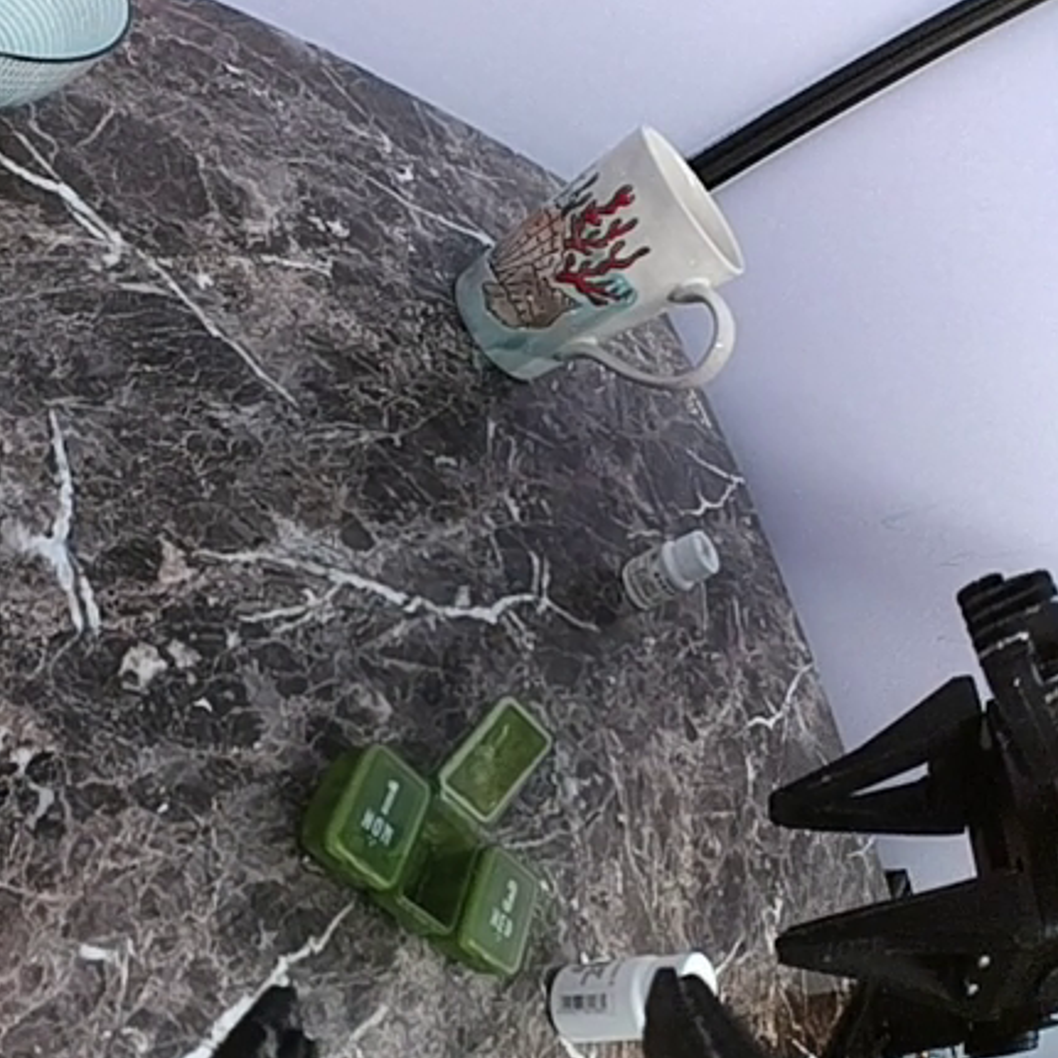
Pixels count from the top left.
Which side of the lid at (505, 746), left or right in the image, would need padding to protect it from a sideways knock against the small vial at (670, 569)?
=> right
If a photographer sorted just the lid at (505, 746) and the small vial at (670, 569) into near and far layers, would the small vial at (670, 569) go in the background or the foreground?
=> the background
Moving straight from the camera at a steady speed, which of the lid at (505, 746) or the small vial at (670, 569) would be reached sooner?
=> the lid
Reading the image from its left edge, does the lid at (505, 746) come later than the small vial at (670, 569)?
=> no
